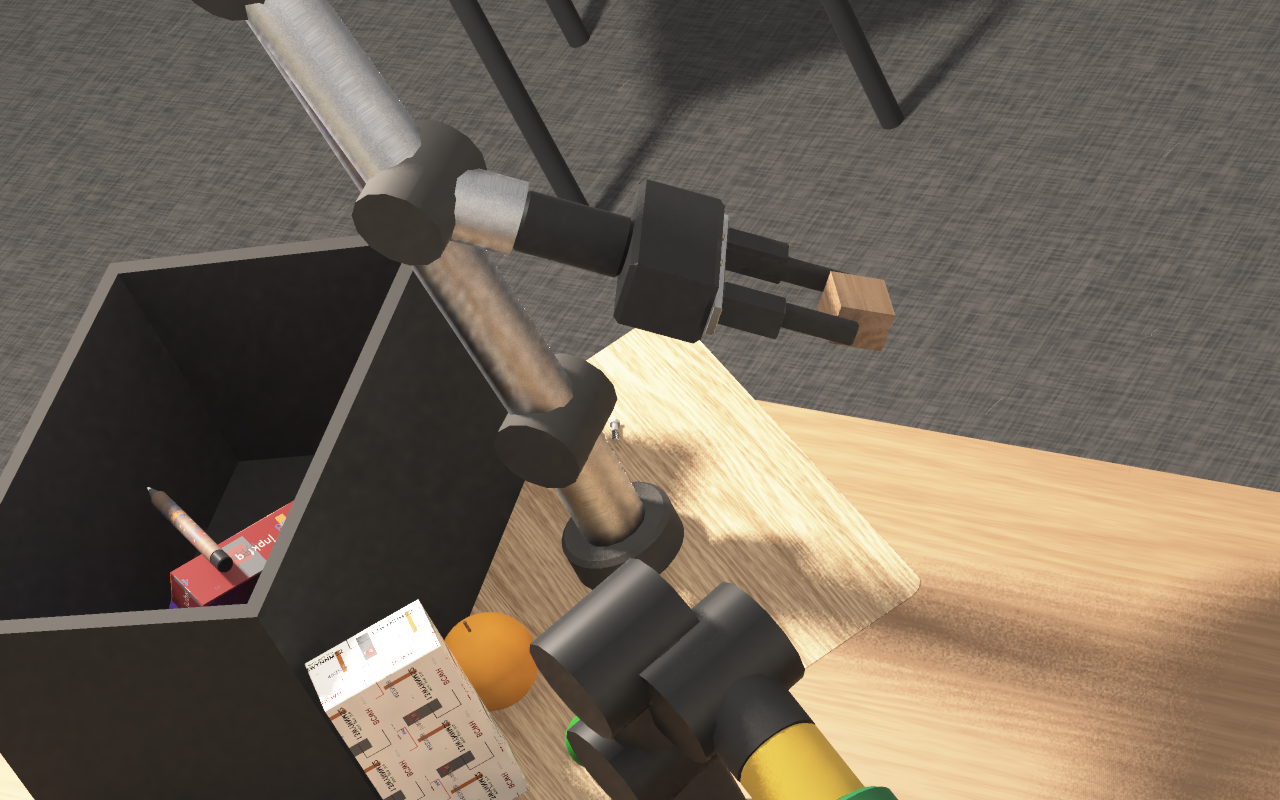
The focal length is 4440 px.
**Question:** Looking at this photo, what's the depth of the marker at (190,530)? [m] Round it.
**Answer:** 3.4 m

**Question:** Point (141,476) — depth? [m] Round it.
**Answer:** 3.5 m

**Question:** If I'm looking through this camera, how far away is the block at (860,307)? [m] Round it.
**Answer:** 3.0 m

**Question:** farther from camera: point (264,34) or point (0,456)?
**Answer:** point (0,456)

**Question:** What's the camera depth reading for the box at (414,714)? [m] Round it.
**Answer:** 3.2 m

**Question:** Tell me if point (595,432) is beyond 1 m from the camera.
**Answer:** yep

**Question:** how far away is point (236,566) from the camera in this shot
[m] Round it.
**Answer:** 3.4 m

